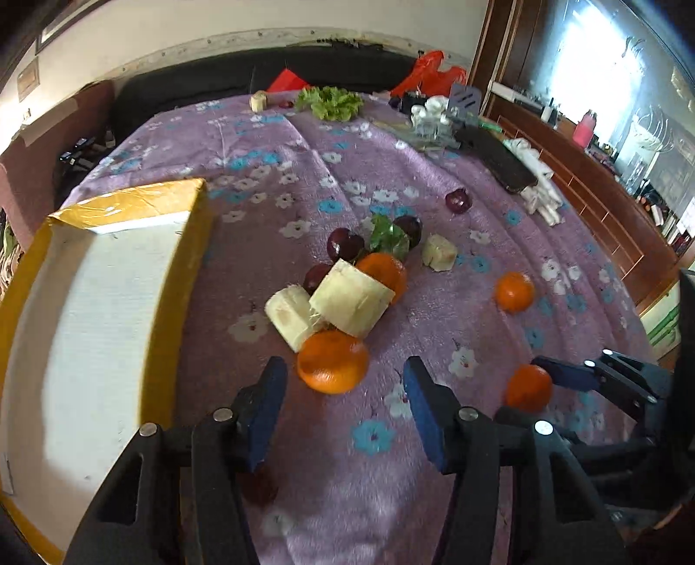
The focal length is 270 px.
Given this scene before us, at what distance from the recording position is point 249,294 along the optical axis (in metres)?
0.18

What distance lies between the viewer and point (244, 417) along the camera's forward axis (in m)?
0.07

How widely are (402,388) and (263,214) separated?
0.19 metres

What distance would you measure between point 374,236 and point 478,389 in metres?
0.13

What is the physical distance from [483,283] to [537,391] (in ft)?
0.36

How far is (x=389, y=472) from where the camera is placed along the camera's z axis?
0.400 ft

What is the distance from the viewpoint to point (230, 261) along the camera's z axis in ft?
0.64

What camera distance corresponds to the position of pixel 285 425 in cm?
13.2

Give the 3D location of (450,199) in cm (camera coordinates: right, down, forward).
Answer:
(11.4, -10.2, 26.5)

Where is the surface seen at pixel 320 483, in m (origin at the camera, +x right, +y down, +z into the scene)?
(-0.014, 0.101, 0.115)

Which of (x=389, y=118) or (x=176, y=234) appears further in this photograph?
(x=389, y=118)

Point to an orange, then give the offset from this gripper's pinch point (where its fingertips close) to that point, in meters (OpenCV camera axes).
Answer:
(332,362), offset (-0.006, -0.001, -0.003)

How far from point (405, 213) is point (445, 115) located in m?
0.27

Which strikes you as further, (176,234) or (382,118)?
(382,118)

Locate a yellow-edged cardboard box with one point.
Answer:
(96,313)

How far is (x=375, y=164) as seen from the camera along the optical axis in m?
0.30

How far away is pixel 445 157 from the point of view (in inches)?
13.92

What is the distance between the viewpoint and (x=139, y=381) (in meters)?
0.13

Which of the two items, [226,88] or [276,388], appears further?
[226,88]

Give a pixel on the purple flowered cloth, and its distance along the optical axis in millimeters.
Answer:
(348, 456), 126 millimeters
